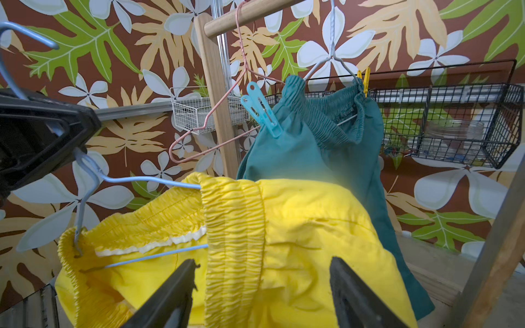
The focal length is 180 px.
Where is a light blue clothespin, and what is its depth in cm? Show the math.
Location: (254, 101)
Opposite edges: (247, 90), (275, 137)
Apparent span = √((275 - 247)² + (137 - 90)²) = 55 px
Actual span ≈ 5.1 cm
Distance = focal length · actual span / apparent span = 180 · 5.1 / 55 = 16.7 cm
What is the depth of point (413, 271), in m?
0.41
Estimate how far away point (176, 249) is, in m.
0.21
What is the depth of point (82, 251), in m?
0.21
